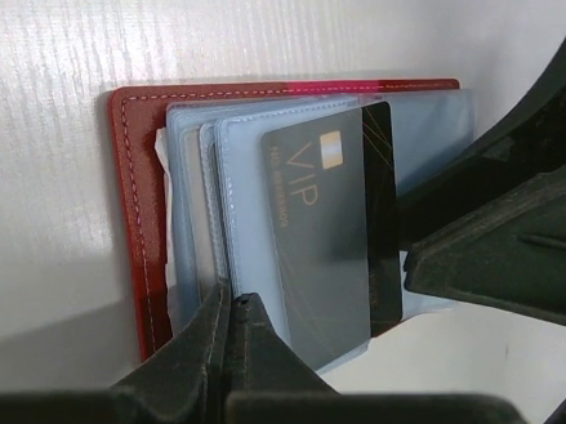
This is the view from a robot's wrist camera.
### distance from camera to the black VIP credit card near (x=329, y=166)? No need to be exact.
The depth is 0.16 metres.

